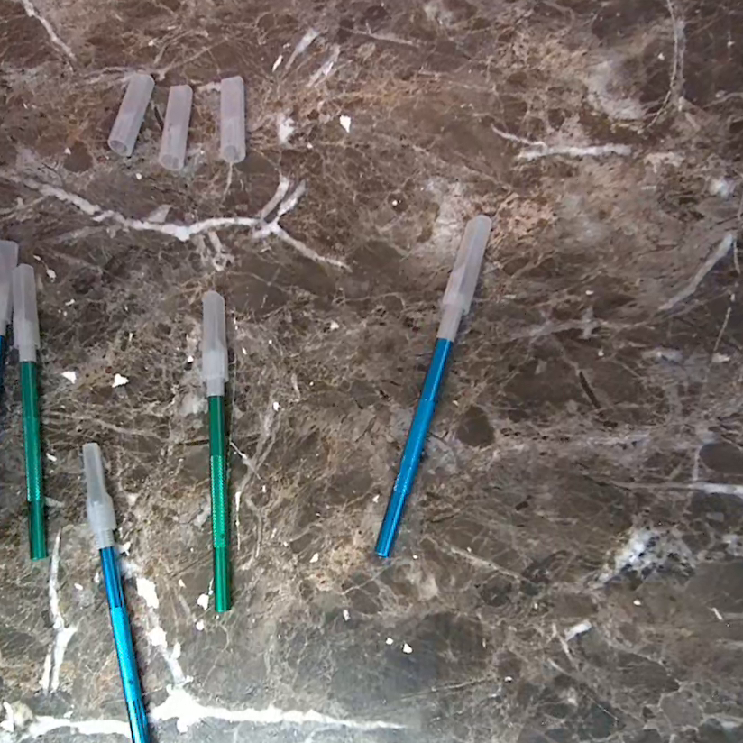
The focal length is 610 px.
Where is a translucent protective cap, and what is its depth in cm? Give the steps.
Location: (104, 519)
Endpoints: (87, 444), (107, 546)
Span in the image = √((107 − 87)² + (546 − 444)²) = 104 px
Physical span ≈ 4.7 cm
Distance from the camera = focal length × physical span ÷ span in the image = 610 × 4.7 ÷ 104 = 27.6 cm
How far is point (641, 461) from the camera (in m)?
0.254
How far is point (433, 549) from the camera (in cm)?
26.7
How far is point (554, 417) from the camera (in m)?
0.263
